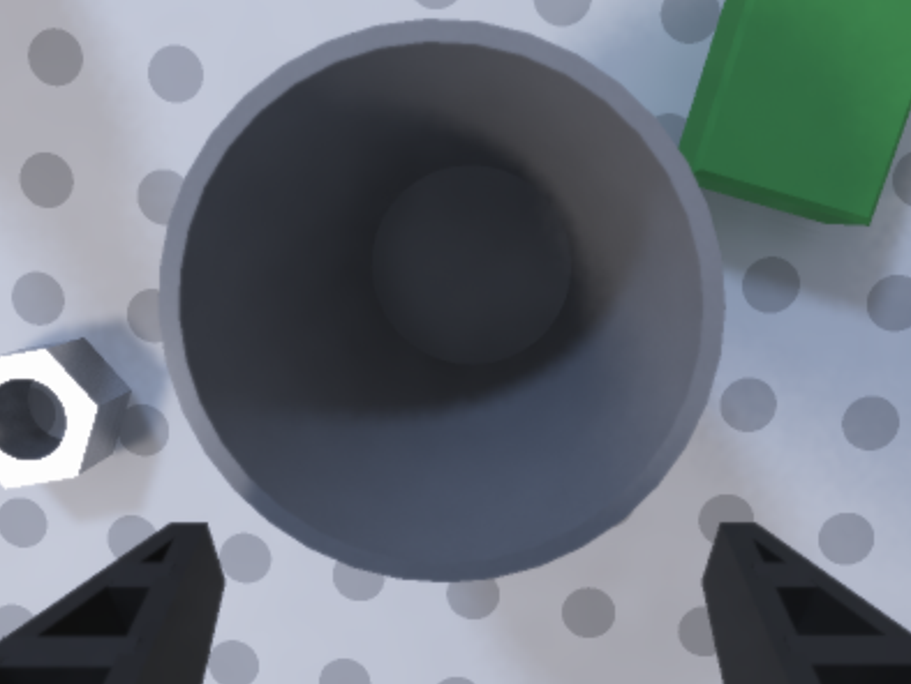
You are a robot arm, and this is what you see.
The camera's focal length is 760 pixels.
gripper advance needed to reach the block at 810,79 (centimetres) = 9
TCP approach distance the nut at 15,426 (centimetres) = 7
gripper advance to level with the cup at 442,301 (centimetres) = 9
